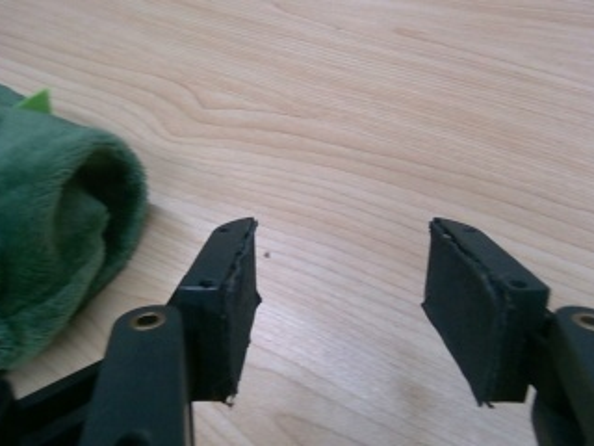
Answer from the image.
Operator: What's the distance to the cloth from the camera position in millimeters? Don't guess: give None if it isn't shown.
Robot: Roughly 136 millimeters
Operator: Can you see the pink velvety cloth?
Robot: No
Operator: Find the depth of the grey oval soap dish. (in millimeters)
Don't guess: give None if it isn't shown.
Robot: None
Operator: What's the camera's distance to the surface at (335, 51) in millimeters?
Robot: Roughly 244 millimeters
